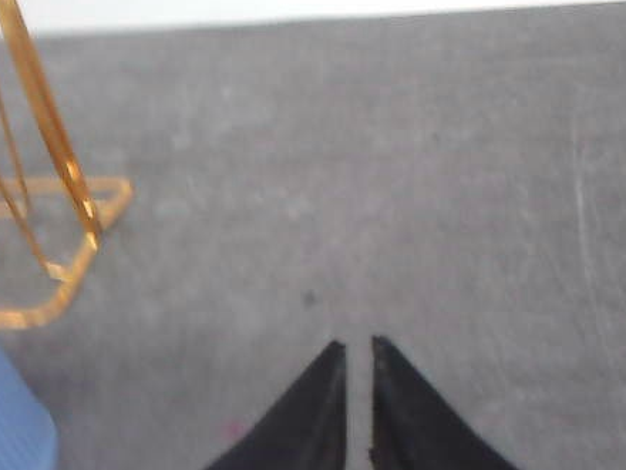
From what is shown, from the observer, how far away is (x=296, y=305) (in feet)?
1.019

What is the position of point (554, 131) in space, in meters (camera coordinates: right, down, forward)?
(0.163, -0.070, 0.422)

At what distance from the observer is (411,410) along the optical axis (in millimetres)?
95

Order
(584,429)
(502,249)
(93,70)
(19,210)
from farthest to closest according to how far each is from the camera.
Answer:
1. (93,70)
2. (19,210)
3. (502,249)
4. (584,429)

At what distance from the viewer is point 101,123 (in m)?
0.508

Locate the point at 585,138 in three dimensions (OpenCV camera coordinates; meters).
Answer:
(0.179, -0.063, 0.411)

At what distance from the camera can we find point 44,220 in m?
0.400

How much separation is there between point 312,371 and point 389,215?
258 millimetres

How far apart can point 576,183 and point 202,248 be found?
0.219 m

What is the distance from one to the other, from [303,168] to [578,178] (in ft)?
0.558

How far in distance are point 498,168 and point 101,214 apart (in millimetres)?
241

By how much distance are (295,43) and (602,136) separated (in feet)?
1.047

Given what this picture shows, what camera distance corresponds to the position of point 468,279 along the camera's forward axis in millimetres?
310

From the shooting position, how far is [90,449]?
0.258 metres

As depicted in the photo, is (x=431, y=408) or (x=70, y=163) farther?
(x=70, y=163)

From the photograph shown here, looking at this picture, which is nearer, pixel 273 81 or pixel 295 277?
pixel 295 277

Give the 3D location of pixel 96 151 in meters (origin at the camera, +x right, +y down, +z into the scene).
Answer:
(-0.154, -0.059, 0.469)

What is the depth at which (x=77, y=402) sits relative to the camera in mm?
278

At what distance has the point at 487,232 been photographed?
0.339 meters

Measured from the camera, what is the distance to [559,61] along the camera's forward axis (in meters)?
0.521

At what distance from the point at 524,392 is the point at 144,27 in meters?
0.594

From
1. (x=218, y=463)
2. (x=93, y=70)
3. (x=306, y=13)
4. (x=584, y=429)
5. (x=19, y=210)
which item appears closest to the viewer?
(x=218, y=463)

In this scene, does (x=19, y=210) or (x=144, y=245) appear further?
(x=19, y=210)
